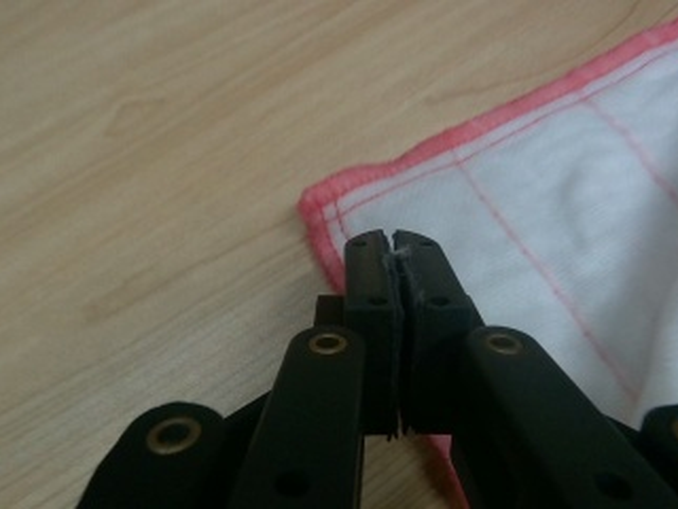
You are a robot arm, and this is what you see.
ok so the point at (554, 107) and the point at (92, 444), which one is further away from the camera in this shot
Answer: point at (554, 107)
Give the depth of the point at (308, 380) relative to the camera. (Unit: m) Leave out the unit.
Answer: 0.064
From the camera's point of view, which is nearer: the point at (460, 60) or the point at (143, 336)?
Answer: point at (143, 336)
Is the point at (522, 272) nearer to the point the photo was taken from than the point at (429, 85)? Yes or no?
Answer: yes
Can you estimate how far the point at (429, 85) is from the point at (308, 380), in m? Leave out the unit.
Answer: 0.117
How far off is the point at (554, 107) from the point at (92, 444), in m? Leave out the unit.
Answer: 0.158
